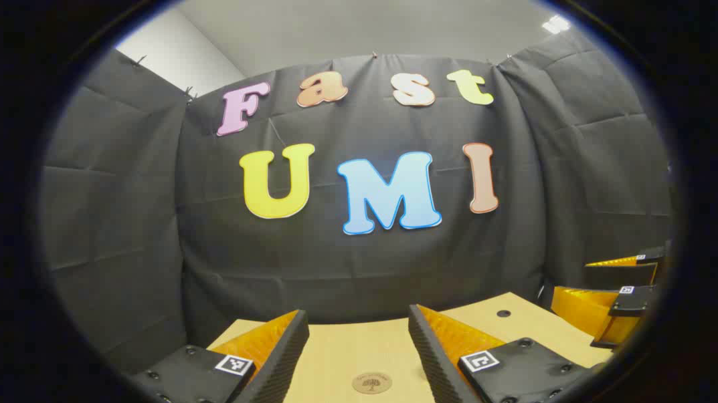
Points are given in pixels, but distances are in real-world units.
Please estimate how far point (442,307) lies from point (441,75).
Roughly 135.3 centimetres
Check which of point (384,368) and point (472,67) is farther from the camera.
Point (472,67)
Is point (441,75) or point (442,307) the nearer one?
Point (442,307)
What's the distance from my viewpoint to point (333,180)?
Roughly 87.2 centimetres
